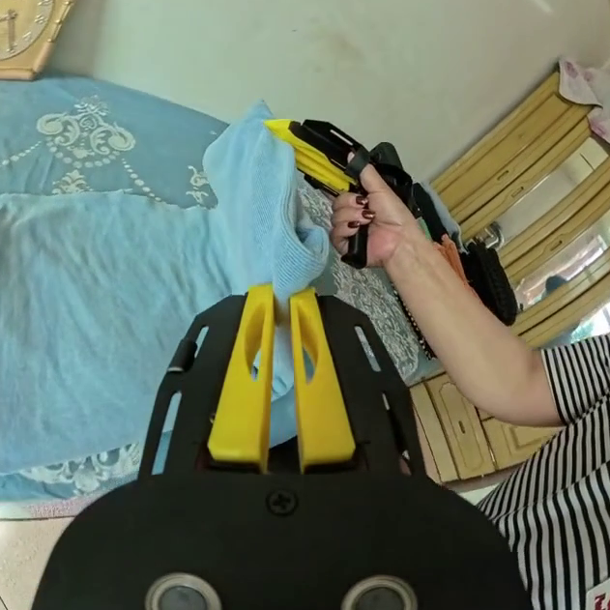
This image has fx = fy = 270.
What's the range from the camera to the surface at 518,251, in m? Just the number.
Answer:
1.65
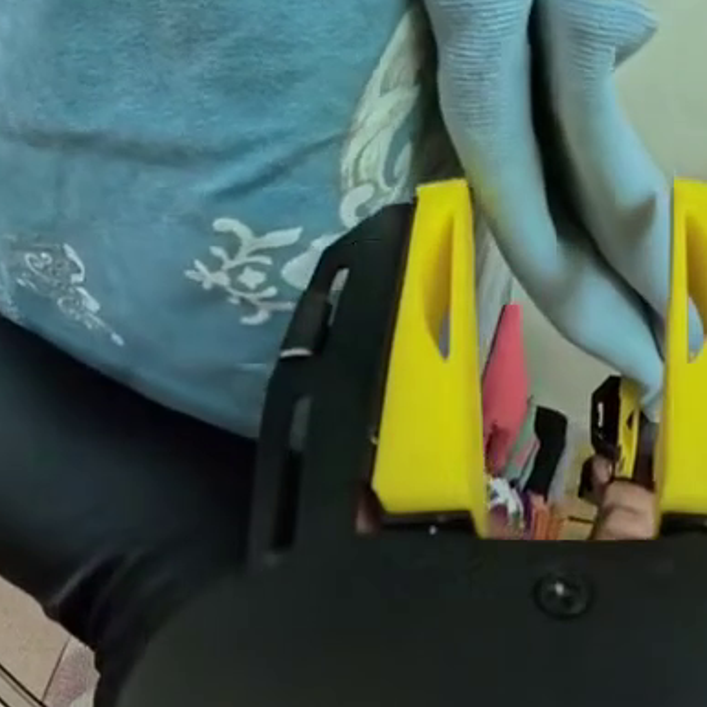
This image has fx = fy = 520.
What's the range from the camera to the surface at 232,230, in m? Just the number.
Answer:
0.23
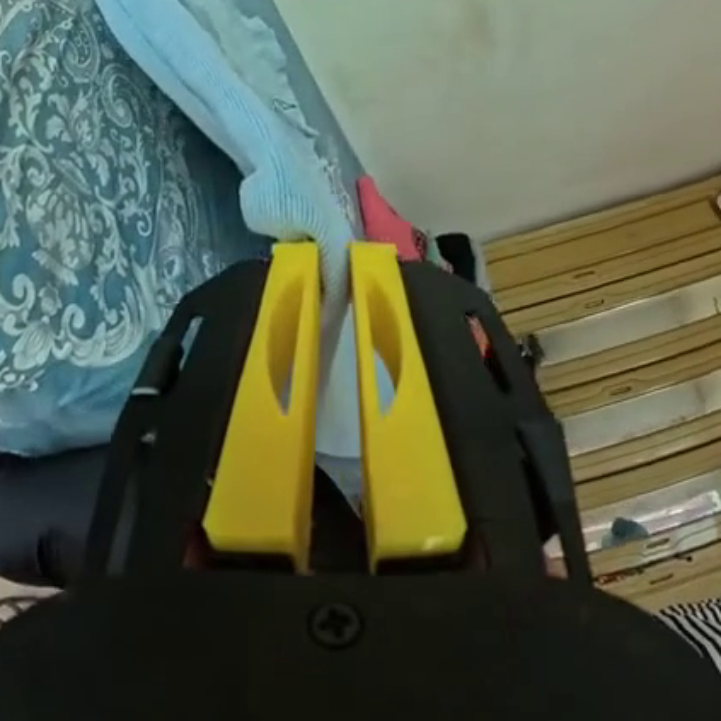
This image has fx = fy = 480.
What's the range from the camera to the surface at 720,208, in m? Just the number.
Answer:
2.13
